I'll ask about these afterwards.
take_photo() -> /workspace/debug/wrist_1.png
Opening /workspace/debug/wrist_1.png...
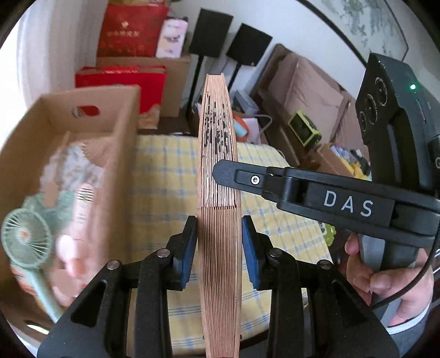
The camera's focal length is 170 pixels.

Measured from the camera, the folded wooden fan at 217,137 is 0.150 m away.
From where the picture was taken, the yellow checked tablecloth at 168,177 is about 0.293 m away.
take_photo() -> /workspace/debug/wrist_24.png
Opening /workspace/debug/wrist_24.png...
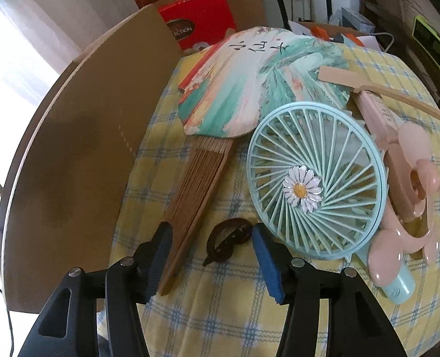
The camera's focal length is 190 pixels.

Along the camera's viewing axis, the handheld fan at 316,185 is 0.076 m out.
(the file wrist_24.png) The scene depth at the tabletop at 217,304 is 0.110 m.
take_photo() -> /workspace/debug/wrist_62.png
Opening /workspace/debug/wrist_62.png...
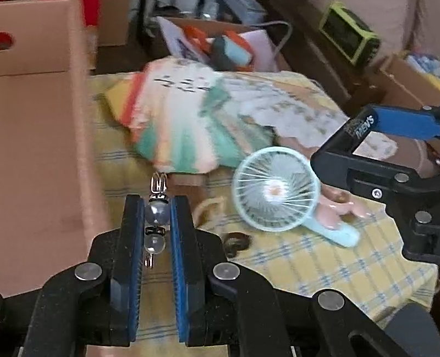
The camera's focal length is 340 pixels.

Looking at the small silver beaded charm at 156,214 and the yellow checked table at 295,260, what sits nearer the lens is the small silver beaded charm.
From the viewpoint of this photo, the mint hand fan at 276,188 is 0.324 m away.
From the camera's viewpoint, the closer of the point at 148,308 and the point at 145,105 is the point at 148,308.
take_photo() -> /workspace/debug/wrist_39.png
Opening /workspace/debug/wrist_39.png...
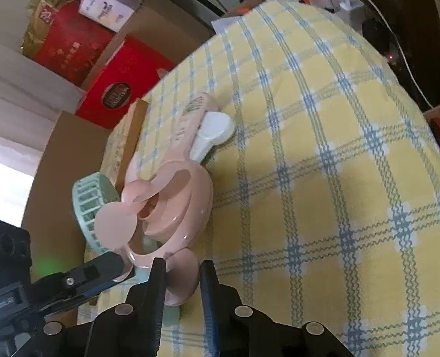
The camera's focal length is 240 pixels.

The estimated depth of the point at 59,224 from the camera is 0.286 m.
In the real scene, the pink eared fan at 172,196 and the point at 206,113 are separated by 0.099 m, point to point.
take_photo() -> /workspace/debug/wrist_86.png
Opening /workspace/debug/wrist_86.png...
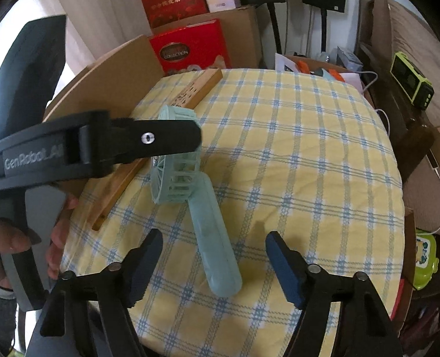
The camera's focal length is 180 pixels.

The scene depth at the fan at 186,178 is 0.128 m.
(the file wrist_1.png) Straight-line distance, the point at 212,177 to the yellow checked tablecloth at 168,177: 0.182 m.
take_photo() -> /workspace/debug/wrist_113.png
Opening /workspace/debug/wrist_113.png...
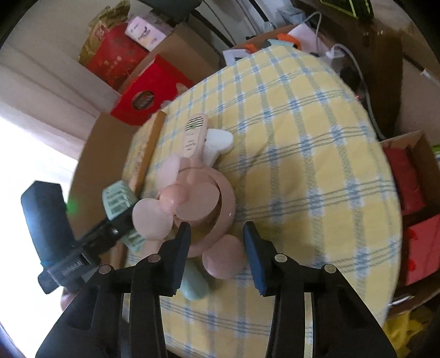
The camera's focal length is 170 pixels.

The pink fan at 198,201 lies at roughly 0.118 m from the camera.
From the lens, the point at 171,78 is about 0.493 m away.
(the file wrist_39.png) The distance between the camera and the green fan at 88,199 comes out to 0.172 m.
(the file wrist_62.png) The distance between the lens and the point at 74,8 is 0.307 m.
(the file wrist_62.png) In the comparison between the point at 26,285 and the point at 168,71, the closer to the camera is the point at 26,285.
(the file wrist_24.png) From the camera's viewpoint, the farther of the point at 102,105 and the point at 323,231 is the point at 102,105.
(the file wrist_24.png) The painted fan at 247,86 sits 0.159 m from the camera.
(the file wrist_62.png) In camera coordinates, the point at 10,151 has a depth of 0.303 m.
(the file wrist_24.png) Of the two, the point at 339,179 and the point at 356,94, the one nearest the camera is the point at 339,179.
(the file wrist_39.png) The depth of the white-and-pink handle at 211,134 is 0.198 m.
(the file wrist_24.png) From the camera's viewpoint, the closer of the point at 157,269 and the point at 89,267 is the point at 157,269.
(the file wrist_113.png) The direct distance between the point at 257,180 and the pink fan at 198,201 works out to 0.053 m.
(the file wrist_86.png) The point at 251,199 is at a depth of 0.152 m.
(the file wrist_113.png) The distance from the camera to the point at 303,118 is 0.127 m.
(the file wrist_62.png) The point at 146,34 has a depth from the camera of 0.957 m.
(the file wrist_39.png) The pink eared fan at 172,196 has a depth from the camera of 0.150 m.
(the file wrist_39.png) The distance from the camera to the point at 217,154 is 0.210 m.
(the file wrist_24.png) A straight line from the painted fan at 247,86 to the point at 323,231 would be 0.140 m long.
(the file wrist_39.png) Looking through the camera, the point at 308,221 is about 0.134 m away.
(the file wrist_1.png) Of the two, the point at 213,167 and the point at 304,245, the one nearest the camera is the point at 213,167.
